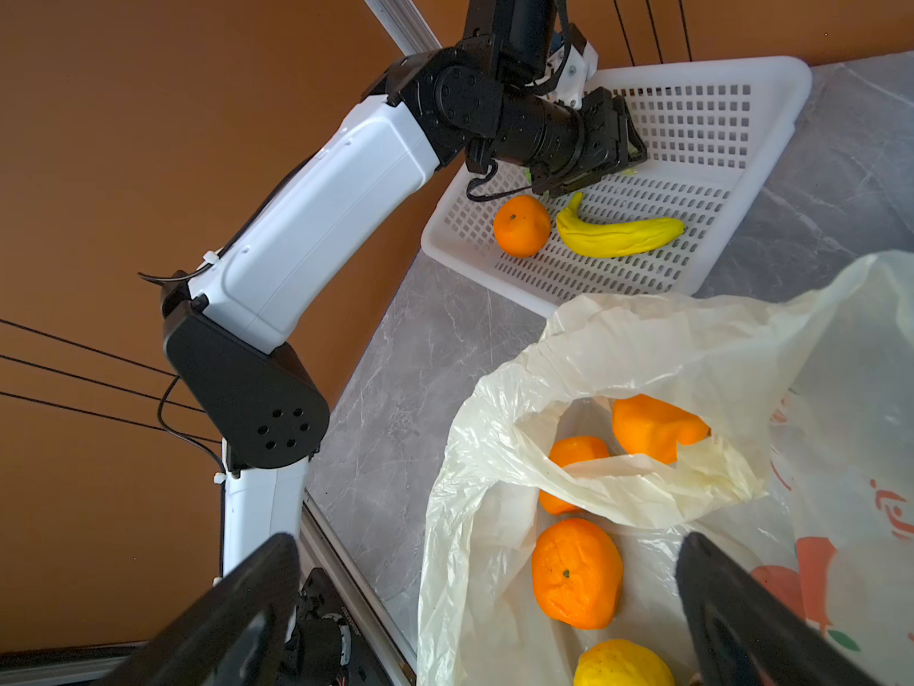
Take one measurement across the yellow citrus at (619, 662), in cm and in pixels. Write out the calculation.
Real span ≈ 5.7 cm
Edge pixels: (578, 662), (664, 662)
Apparent span = 664 - 578 = 86 px
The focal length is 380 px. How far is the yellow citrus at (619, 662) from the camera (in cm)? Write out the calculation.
Distance = focal length × real span / apparent span = 380 × 5.7 / 86 = 25.2 cm
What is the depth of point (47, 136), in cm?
42.0
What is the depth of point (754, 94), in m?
0.34
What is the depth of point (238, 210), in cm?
55.2
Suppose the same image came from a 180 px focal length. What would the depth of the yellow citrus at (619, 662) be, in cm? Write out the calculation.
Distance = focal length × real span / apparent span = 180 × 5.7 / 86 = 11.9 cm
